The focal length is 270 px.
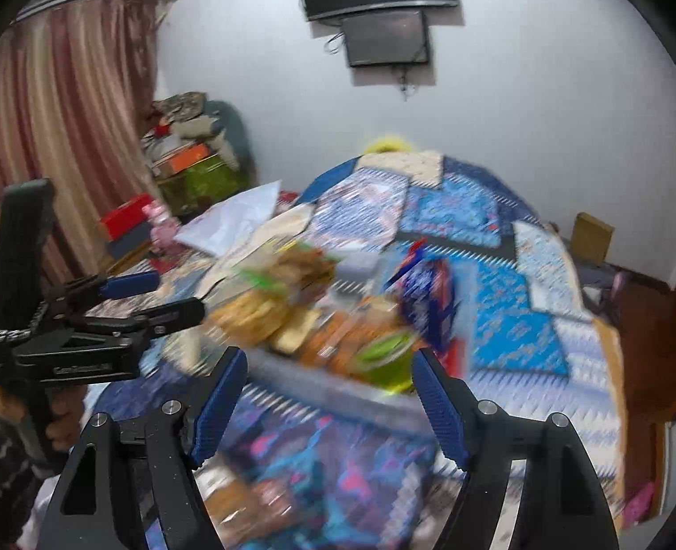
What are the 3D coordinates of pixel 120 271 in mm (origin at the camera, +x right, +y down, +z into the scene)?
(-868, -22, 848)

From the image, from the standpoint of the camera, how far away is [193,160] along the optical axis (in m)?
1.33

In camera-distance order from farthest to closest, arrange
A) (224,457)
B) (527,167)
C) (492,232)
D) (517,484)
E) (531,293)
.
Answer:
(527,167) → (492,232) → (531,293) → (224,457) → (517,484)

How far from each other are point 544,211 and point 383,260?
4.222 feet

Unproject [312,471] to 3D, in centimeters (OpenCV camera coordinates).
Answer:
(-1.9, 15.9, 18.1)

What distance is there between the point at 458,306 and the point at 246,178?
1.73 metres

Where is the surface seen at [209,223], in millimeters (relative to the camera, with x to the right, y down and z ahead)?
(-499, -204, 977)

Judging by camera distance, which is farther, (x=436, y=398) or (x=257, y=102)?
(x=257, y=102)

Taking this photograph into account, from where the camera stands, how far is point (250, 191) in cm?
100.0

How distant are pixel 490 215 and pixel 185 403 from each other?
0.55 metres

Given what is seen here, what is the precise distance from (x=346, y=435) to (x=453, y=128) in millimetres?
1334

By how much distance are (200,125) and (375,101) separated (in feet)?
3.43

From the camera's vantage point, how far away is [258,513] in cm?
14.9

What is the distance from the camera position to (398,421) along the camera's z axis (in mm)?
202

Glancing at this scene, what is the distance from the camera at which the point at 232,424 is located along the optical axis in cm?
22.3

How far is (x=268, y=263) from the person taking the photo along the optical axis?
25.9 cm

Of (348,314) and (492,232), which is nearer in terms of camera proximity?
(348,314)

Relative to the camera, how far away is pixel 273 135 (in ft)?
4.86

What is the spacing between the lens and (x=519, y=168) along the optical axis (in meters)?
1.05

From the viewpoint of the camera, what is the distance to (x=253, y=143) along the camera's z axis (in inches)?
61.61

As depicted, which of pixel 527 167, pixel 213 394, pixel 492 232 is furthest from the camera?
pixel 527 167

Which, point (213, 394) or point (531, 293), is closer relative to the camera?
point (213, 394)

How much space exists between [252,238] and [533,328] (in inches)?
19.67
